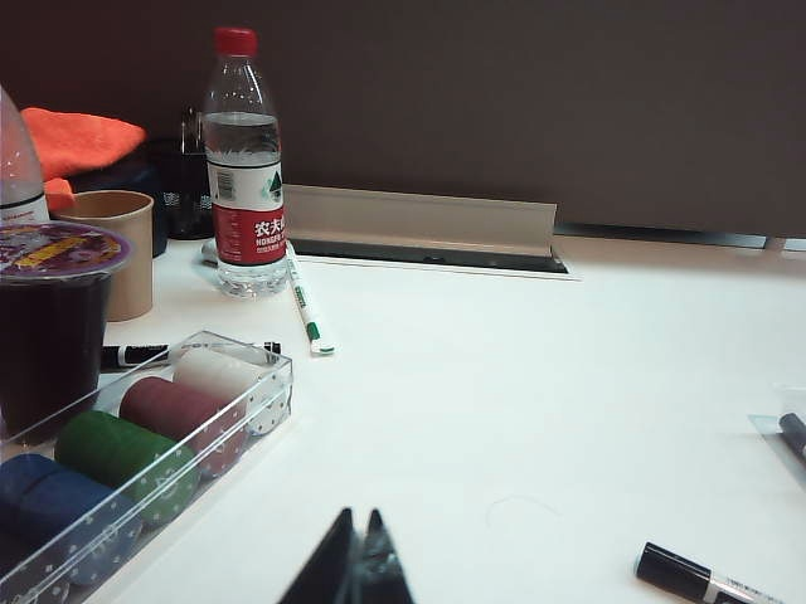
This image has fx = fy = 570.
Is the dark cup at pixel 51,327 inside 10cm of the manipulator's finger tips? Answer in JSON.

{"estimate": false}

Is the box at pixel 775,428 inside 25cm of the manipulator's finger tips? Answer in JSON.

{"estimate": false}

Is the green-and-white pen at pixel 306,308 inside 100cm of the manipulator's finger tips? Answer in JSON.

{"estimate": true}

